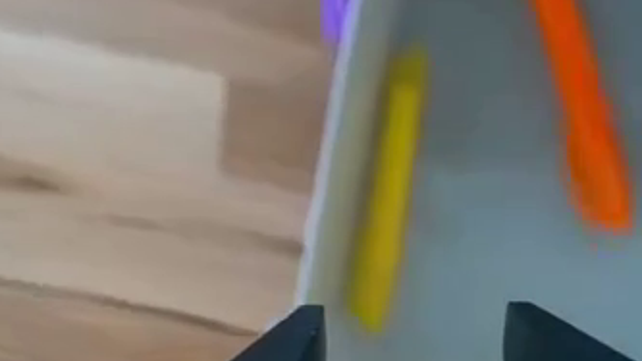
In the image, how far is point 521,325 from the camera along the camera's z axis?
0.094 m

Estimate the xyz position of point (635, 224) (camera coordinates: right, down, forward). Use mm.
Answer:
(97, 14, 187)

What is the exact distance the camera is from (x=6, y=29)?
214 millimetres

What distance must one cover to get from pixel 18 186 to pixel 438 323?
0.512 feet

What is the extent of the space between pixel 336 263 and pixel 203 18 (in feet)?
0.284

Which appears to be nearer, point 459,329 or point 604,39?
point 604,39

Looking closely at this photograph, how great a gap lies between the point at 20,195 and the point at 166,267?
58mm

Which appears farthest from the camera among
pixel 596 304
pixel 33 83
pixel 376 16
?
pixel 33 83

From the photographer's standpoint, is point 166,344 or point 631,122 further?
point 166,344

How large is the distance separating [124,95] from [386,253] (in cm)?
10.0

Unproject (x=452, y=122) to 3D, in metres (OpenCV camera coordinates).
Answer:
(0.040, -0.018, 0.192)

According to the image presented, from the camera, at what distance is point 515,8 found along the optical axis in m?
0.180

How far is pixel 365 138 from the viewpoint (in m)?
0.191

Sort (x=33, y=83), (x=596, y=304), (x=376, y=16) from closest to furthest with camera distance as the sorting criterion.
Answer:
1. (x=376, y=16)
2. (x=596, y=304)
3. (x=33, y=83)

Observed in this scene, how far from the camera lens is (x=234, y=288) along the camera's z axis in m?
0.225

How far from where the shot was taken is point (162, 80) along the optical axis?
0.208 meters

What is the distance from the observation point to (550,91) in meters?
0.184

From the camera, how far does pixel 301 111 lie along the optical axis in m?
0.202

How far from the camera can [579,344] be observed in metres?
0.084

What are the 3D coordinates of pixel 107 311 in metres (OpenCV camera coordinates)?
(-0.080, 0.049, 0.238)

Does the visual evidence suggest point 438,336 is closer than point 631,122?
No

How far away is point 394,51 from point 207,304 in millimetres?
112

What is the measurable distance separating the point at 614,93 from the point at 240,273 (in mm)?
135
